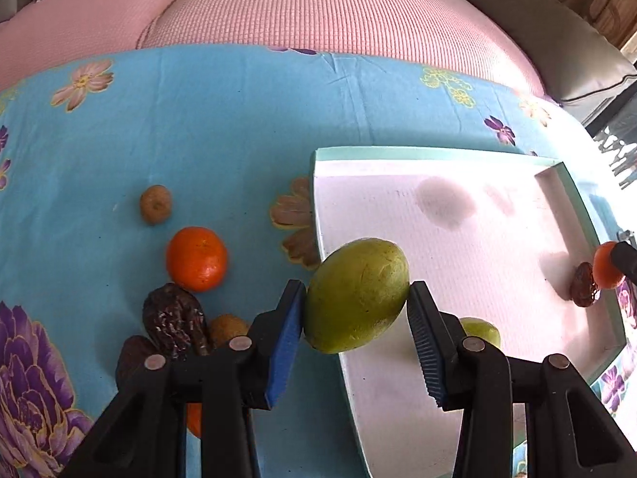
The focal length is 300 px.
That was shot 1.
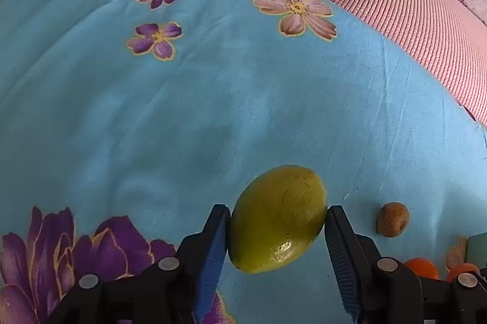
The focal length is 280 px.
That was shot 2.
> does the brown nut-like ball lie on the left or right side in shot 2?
Right.
